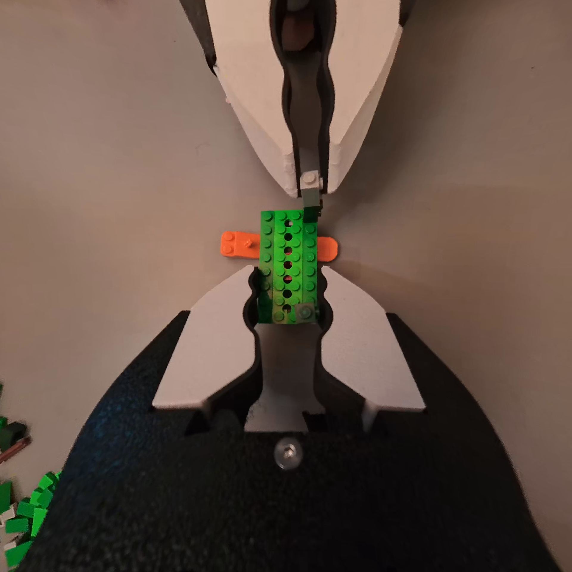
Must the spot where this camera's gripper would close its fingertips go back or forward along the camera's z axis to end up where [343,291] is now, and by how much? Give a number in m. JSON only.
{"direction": "back", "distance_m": 0.038}

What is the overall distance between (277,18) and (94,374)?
0.214 m

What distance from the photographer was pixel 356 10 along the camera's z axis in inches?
3.10

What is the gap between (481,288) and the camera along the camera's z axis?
5.67 inches

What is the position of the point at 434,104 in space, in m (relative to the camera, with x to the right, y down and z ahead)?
(0.097, -0.118, 0.156)

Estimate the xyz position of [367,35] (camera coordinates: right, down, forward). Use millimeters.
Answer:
(28, -85, 81)

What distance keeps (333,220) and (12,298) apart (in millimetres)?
234

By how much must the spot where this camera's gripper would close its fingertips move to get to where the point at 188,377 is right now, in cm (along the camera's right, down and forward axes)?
(-2.9, 3.5, -7.5)

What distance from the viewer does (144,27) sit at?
181 millimetres

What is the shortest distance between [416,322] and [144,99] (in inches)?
9.63

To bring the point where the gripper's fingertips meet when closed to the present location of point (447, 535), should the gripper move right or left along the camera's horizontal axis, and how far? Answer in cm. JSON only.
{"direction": "right", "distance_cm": 2.6}

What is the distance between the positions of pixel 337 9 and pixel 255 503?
13.6cm

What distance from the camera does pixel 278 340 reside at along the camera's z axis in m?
0.153

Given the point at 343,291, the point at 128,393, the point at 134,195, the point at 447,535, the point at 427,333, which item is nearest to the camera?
the point at 447,535

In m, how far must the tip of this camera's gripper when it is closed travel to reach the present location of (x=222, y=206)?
0.066

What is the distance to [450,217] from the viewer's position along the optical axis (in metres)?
0.149

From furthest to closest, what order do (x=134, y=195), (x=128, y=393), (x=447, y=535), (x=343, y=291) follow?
1. (x=134, y=195)
2. (x=343, y=291)
3. (x=128, y=393)
4. (x=447, y=535)

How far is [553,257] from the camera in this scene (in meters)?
0.141

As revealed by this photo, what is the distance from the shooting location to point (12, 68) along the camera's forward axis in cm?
18.9

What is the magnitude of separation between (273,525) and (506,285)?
17.3 cm

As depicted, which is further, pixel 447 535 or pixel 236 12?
pixel 236 12

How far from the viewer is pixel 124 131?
17.6 centimetres

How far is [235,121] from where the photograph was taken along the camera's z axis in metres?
0.168

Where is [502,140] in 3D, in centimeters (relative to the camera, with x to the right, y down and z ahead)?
(13.5, -9.1, 15.0)

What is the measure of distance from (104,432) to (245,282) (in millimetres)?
70

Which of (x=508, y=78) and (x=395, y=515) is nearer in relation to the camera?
(x=395, y=515)

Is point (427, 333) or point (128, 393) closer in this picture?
point (128, 393)
